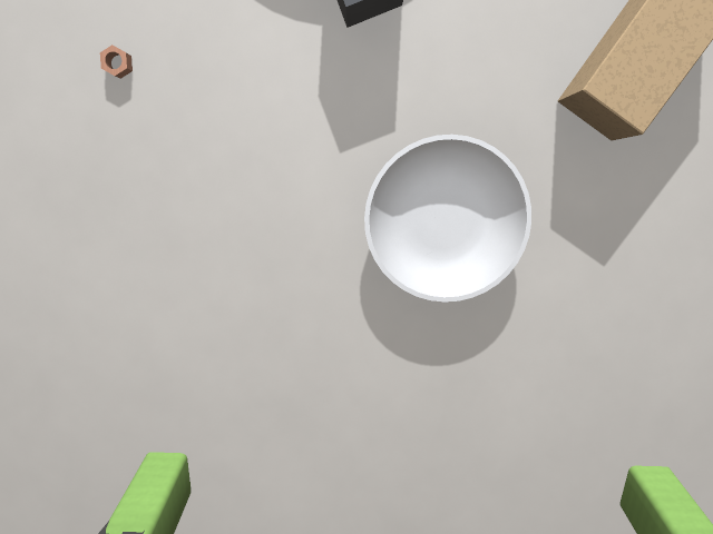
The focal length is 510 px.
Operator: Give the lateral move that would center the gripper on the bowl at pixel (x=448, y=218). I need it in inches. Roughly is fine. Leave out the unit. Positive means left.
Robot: -2
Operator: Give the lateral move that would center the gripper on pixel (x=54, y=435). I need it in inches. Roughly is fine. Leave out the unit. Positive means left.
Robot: 9
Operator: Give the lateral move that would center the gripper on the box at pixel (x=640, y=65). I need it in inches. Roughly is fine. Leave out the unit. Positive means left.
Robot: -6
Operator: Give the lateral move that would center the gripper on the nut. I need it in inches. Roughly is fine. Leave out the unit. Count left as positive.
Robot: 7
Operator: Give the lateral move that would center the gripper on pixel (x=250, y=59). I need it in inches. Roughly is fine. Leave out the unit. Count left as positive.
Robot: 3
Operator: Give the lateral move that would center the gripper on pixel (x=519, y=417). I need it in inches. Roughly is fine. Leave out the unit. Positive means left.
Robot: -4
